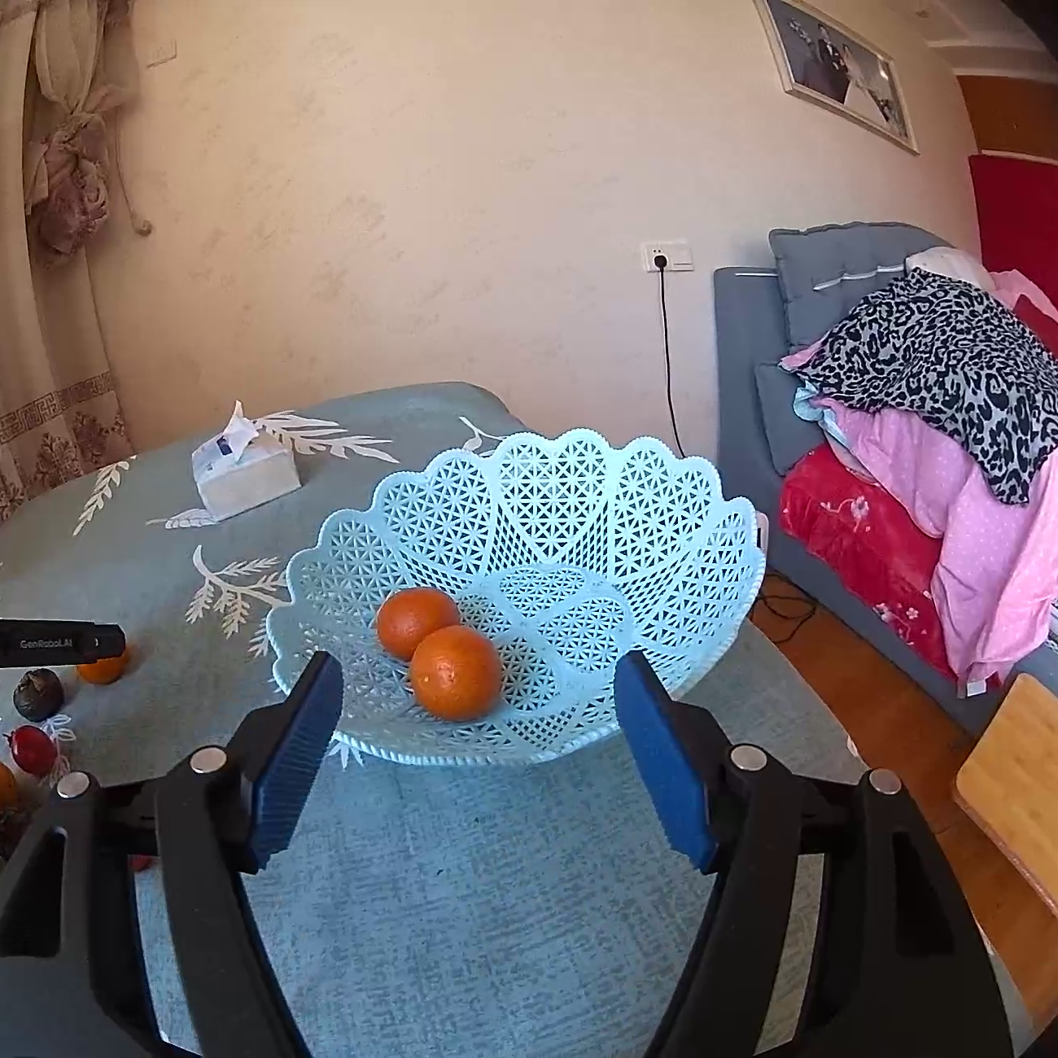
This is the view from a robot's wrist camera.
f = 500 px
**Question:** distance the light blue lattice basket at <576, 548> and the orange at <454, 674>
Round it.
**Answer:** 0.12 m.

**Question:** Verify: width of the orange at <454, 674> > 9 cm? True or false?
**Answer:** False.

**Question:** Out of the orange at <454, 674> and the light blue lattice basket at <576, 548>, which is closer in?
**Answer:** The orange.

